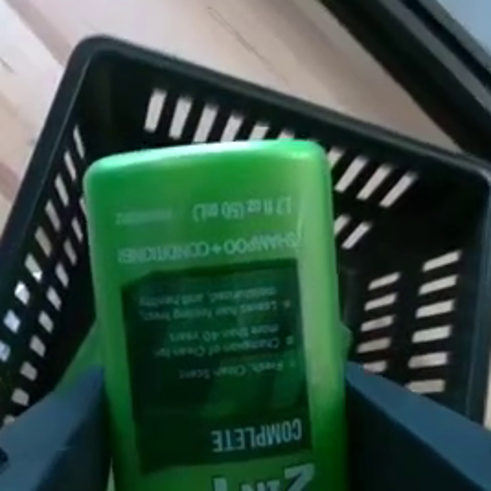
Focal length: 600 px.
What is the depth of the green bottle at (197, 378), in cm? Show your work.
Physical size ≈ 3.5 cm
Opposite edges: (105, 382), (342, 374)
Apparent size = √((342 - 105)² + (382 - 374)²) = 237 px
Distance from the camera = focal length · physical size / apparent size = 600 · 3.5 / 237 = 8.9 cm
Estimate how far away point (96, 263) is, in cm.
8.8
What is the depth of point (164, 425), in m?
0.084
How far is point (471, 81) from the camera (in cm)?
20.3
